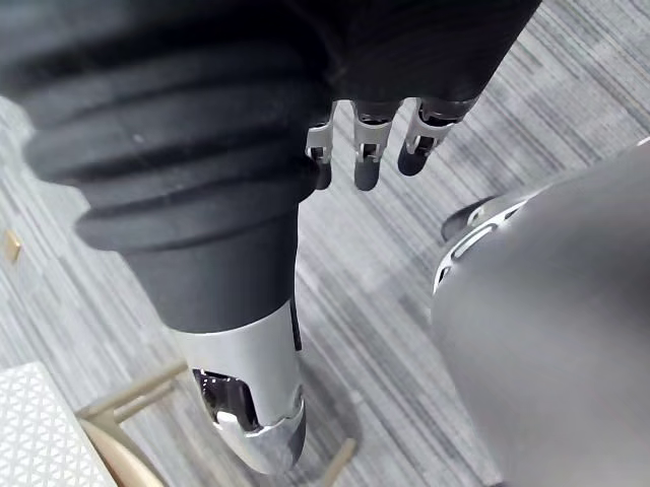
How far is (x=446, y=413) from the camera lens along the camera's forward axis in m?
0.60

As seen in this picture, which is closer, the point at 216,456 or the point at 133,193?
the point at 133,193

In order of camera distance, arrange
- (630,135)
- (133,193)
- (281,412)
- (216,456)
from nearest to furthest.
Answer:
(133,193) < (281,412) < (630,135) < (216,456)

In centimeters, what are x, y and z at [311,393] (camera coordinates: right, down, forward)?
(-1.5, 32.2, 72.3)

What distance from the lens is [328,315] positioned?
688 millimetres

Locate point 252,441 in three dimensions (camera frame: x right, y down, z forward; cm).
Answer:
(-1.7, 4.7, 7.8)

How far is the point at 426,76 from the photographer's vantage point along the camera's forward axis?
77 millimetres

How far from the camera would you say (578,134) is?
1.608 ft

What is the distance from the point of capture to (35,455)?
0.31 metres

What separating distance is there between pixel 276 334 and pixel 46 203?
4.792 ft

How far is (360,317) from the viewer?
65.9 centimetres

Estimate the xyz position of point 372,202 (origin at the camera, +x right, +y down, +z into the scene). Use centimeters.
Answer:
(11.3, -11.3, 62.9)

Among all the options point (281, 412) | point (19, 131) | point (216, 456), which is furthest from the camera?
point (19, 131)

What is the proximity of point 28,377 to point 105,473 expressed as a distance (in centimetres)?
13.8

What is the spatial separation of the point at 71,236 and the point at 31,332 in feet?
1.74

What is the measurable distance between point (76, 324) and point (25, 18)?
1.39 m

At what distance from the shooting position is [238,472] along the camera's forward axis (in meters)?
0.83

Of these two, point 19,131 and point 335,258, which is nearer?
point 335,258

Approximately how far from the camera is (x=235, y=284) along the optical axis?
6.0 centimetres

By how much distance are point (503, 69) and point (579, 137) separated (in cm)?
16.9

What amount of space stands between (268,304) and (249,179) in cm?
2.8

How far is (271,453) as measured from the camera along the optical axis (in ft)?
0.26

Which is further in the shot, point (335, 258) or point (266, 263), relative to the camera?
point (335, 258)
